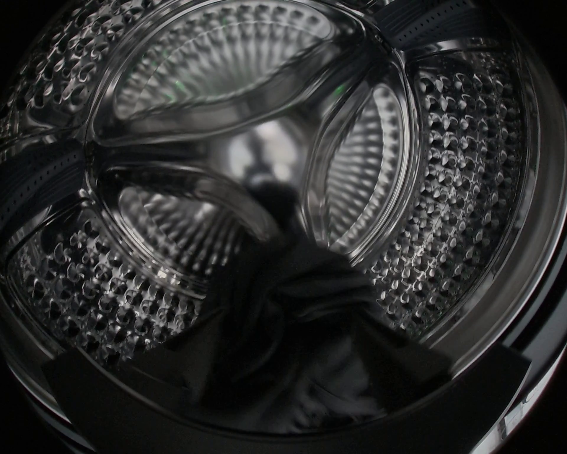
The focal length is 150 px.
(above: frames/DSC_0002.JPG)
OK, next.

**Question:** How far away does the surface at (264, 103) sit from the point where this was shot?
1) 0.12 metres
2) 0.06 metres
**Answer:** 1)

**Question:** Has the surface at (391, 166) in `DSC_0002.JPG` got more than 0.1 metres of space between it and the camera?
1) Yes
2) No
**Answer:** 1)

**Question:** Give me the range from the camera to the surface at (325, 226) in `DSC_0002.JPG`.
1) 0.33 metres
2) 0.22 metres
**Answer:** 2)

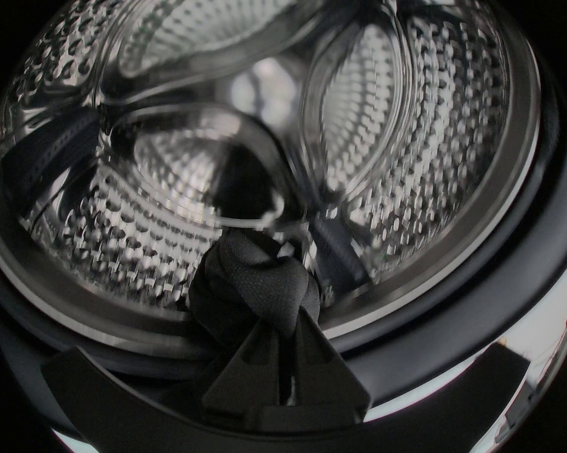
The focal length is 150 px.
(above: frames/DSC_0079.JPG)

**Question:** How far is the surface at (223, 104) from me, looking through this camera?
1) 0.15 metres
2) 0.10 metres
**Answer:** 1)

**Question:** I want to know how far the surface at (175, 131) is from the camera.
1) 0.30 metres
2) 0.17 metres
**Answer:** 2)

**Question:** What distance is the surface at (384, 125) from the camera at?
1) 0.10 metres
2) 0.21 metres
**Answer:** 2)

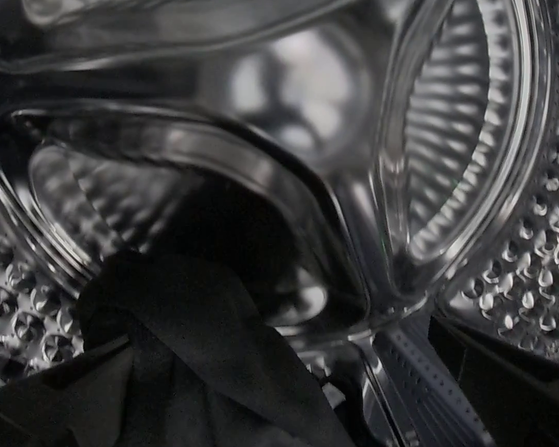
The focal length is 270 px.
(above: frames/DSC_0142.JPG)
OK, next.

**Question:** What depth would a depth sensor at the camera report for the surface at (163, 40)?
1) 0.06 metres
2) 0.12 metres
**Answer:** 2)

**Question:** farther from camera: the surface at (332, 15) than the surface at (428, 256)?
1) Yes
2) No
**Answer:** 2)

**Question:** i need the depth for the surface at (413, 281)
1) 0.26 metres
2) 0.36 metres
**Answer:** 1)

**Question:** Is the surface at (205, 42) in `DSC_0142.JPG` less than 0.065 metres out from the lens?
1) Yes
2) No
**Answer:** 2)

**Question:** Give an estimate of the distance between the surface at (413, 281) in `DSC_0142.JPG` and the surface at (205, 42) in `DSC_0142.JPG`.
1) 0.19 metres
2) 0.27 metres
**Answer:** 2)

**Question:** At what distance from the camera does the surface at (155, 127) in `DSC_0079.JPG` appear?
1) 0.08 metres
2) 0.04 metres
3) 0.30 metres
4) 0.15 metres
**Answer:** 4)

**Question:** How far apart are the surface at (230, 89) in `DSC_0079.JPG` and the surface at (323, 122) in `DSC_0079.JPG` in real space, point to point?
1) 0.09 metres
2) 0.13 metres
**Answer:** 2)

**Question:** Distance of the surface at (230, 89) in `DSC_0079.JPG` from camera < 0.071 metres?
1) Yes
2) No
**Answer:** 2)

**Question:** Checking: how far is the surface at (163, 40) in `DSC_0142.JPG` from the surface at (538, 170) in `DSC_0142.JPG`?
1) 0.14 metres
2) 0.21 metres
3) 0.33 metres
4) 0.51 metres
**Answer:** 3)

